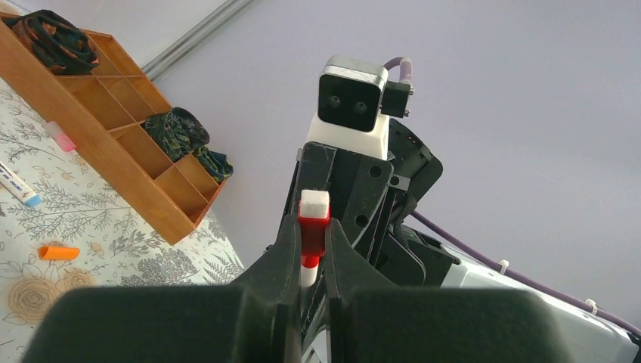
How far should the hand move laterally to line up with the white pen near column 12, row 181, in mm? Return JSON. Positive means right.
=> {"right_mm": -298}
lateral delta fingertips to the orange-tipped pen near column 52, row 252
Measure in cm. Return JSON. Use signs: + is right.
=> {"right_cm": -25.4}
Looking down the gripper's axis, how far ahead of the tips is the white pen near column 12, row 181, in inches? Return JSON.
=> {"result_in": 4.8}
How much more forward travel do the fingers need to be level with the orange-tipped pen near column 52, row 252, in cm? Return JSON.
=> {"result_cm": 6.5}
